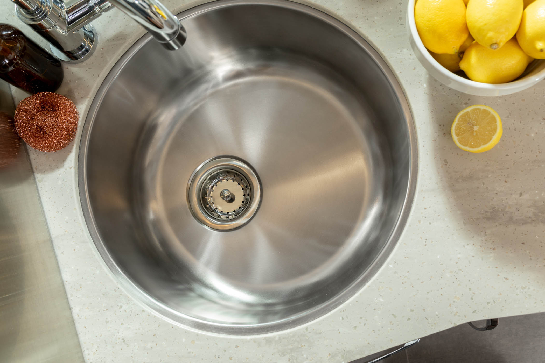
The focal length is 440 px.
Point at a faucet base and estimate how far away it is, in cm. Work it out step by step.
Position in the image: (80, 49)
Edge pixels: (60, 59), (96, 34)
Size in the image = sqrt((96 - 60)**2 + (59 - 34)**2) = 44 px
Physical size ~ 5.9 cm
Distance from the camera = focal length * physical size / size in the image = 440 * 5.9 / 44 = 59.0 cm
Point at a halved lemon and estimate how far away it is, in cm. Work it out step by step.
Position in the image: (477, 128)
Edge pixels: (452, 137), (501, 120)
Size in the image = sqrt((501 - 452)**2 + (137 - 120)**2) = 52 px
Physical size ~ 5.9 cm
Distance from the camera = focal length * physical size / size in the image = 440 * 5.9 / 52 = 49.9 cm
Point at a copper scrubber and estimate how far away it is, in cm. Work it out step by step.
Position in the image: (46, 121)
Edge pixels: (14, 116), (77, 126)
Size in the image = sqrt((77 - 14)**2 + (126 - 116)**2) = 64 px
Physical size ~ 7.9 cm
Distance from the camera = focal length * physical size / size in the image = 440 * 7.9 / 64 = 54.3 cm
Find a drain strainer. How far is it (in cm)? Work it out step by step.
Position in the image: (224, 193)
Edge pixels: (198, 220), (249, 165)
Size in the image = sqrt((249 - 198)**2 + (220 - 165)**2) = 75 px
Physical size ~ 11.4 cm
Distance from the camera = focal length * physical size / size in the image = 440 * 11.4 / 75 = 66.9 cm
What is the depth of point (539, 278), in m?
0.511
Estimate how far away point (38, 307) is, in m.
0.540
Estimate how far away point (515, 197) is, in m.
0.522
